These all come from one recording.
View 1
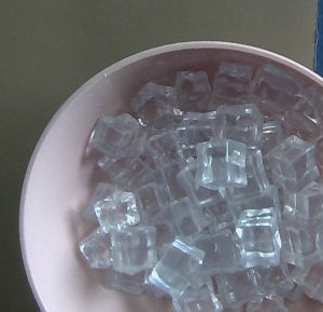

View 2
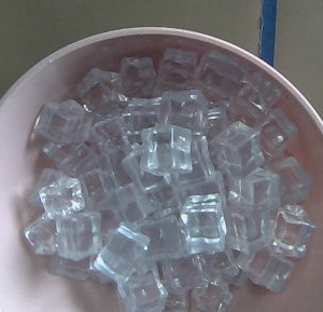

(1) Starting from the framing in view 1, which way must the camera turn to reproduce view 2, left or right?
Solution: right
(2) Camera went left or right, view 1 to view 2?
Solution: right
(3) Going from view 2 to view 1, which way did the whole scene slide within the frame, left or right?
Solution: right
